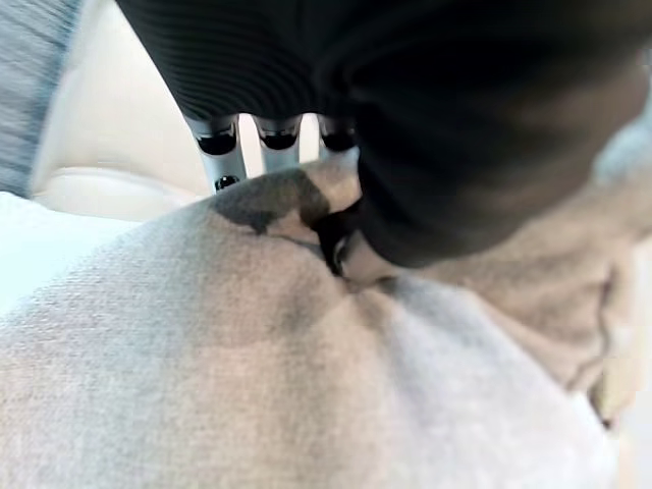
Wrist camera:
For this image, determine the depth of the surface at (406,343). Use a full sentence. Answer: Seen from the camera, the surface at (406,343) lies at a depth of 9.9 centimeters.
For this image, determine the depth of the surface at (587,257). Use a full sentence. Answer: Seen from the camera, the surface at (587,257) lies at a depth of 11.2 centimeters.
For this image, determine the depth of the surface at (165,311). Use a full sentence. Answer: Seen from the camera, the surface at (165,311) lies at a depth of 9.4 centimeters.
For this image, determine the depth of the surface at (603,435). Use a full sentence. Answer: Seen from the camera, the surface at (603,435) lies at a depth of 10.0 centimeters.
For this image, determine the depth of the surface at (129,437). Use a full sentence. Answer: Seen from the camera, the surface at (129,437) lies at a depth of 7.4 centimeters.
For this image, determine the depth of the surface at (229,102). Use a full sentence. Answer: Seen from the camera, the surface at (229,102) lies at a depth of 8.4 centimeters.
